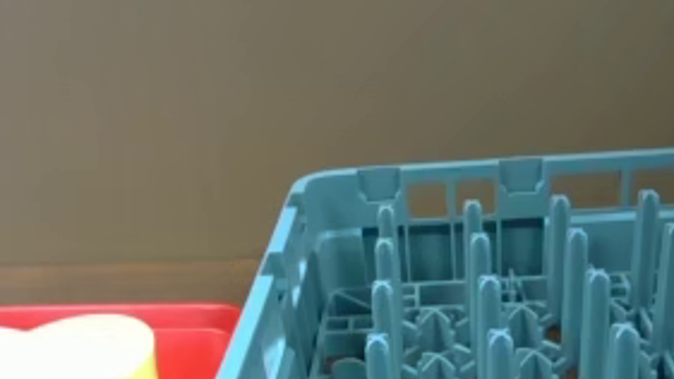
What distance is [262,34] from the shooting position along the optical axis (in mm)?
599

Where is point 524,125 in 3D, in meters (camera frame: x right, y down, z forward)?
(0.143, -0.047, 0.592)

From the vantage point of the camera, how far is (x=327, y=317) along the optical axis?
1.657ft

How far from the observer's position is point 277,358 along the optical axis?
14.59 inches

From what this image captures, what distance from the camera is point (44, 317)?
562 millimetres

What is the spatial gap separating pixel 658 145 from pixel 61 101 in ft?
1.527

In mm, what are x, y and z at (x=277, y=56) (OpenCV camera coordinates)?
(-44, -99, 603)

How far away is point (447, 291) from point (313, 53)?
0.206 m

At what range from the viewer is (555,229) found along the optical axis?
19.68 inches

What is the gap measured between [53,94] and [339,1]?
0.787 feet

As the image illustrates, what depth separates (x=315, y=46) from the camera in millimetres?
597

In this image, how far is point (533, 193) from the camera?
0.517 metres

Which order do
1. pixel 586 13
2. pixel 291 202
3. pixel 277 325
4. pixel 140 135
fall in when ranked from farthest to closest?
1. pixel 140 135
2. pixel 586 13
3. pixel 291 202
4. pixel 277 325

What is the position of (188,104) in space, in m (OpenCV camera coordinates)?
(-0.115, -0.065, 0.624)

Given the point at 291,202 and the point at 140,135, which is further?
the point at 140,135

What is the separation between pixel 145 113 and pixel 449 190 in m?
0.259

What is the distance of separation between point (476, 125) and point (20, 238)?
0.398 m

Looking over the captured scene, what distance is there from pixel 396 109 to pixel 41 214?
1.032 ft

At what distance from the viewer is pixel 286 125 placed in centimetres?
61.9

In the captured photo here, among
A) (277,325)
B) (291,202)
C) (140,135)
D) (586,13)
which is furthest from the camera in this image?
(140,135)

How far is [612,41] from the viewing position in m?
0.565

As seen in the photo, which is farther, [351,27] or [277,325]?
[351,27]

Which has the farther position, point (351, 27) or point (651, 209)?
point (351, 27)
